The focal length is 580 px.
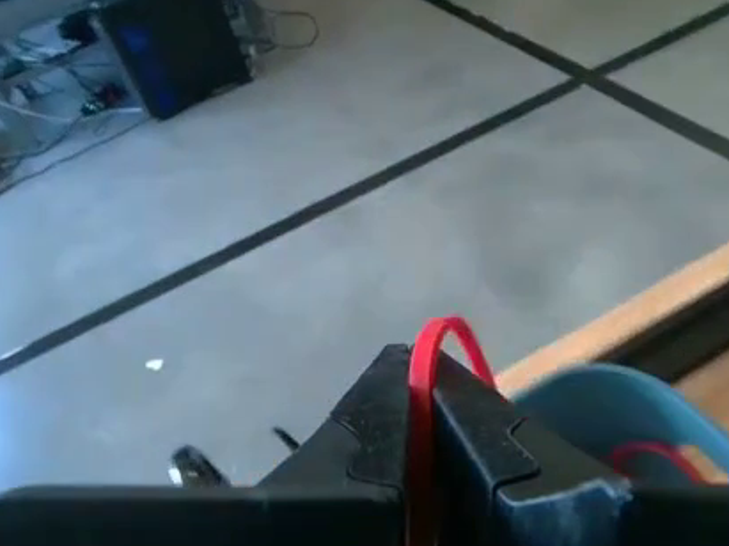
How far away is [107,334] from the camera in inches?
63.91

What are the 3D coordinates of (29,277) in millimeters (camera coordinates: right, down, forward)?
(-1122, 15, 1908)

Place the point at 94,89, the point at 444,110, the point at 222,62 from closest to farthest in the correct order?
the point at 444,110 → the point at 222,62 → the point at 94,89

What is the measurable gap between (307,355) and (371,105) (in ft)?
3.667

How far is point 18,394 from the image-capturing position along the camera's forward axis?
155.0 centimetres

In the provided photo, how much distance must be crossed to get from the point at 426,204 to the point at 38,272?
1.318m

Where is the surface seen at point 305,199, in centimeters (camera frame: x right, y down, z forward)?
(-18.7, -23.5, 183.9)

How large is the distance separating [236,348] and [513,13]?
1.833m

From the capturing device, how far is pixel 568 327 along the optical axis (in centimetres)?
127.8

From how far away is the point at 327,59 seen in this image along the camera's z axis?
2499 millimetres

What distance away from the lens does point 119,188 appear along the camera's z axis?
85.01 inches

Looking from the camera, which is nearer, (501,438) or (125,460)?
(501,438)

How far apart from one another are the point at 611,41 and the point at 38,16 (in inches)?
87.59

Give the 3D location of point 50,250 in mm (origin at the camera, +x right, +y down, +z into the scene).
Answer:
(-1092, -77, 1985)

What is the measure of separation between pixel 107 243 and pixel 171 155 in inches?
19.60

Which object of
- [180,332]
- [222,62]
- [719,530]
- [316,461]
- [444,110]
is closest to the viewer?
[719,530]

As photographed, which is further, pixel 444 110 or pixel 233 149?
pixel 233 149

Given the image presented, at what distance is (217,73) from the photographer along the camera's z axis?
247.7 cm

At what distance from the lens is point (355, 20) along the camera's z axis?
271.7 cm

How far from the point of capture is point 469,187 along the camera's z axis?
1.689 m

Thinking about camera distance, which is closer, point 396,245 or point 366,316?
point 366,316

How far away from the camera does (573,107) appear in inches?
72.23

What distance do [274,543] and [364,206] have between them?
5.629 ft
